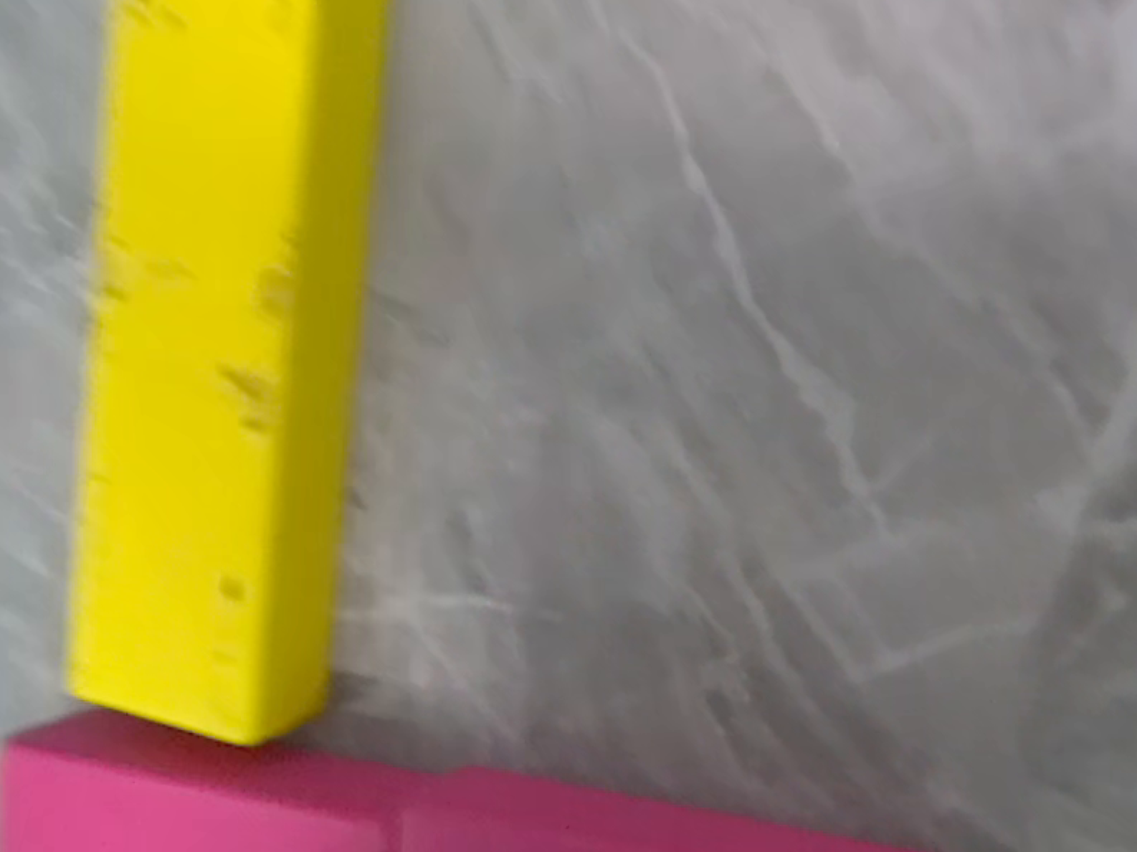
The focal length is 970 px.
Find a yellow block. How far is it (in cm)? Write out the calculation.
Position in the image: (244, 39)
Edges: (95, 313), (357, 332)
Span in pixels = √((357 − 95)² + (332 − 313)²) = 263 px
Physical span ≈ 3.1 cm
Distance from the camera = focal length × physical span ÷ span in pixels = 970 × 3.1 ÷ 263 = 11.4 cm
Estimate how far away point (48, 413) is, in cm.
13.8
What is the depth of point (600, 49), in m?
0.112
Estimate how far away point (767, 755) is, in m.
0.111
